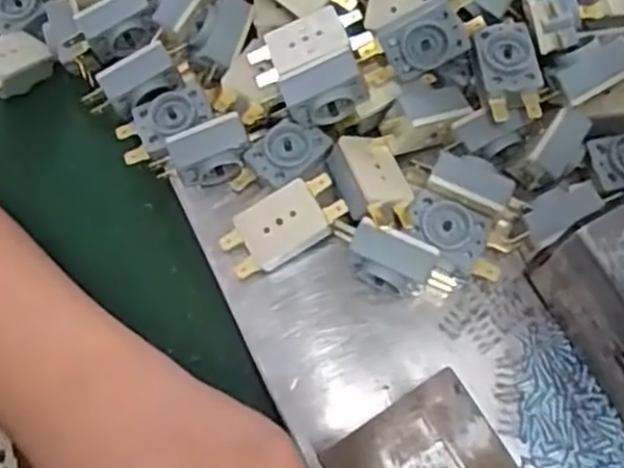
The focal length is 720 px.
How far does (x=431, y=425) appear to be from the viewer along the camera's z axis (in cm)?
29.8

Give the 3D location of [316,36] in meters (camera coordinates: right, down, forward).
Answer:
(0.002, -0.094, 0.330)

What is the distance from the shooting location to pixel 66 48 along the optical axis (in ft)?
1.184

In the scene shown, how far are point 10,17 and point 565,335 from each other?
0.336 m

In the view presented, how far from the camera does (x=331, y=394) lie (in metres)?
0.330

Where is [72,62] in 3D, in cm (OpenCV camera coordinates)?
(-12.9, -9.3, 37.8)

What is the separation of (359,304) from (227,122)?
10.4cm

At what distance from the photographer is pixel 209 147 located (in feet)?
1.096

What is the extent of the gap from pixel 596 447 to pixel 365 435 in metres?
0.099

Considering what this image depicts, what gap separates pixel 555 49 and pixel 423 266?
11.8 centimetres

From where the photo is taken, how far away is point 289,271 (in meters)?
0.345

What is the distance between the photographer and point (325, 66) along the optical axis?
320mm

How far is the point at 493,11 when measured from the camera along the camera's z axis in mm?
344

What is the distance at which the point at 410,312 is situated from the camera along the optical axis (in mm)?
335

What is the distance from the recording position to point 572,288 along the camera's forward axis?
0.298m

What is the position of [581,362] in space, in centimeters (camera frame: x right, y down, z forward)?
(11.7, 5.4, 32.6)

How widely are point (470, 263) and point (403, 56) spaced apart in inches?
3.89

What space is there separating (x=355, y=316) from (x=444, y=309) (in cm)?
4.0
